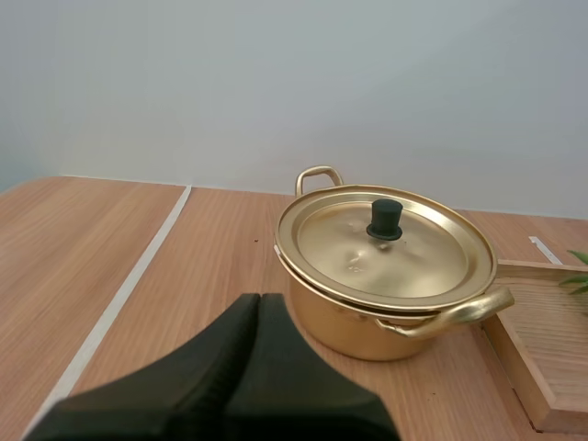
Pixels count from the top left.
- the spot at pixel <433, 324> depth (from camera): 21 cm
- foreground pick, the lid at <414, 267> vs the spot at pixel <152, 227>: the lid at <414, 267>
- the pot at <368, 321> depth (from camera): 23 cm
- camera range to the spot at pixel <85, 362>: 25 cm
- the spot at pixel <113, 105> distance from lens: 44 cm
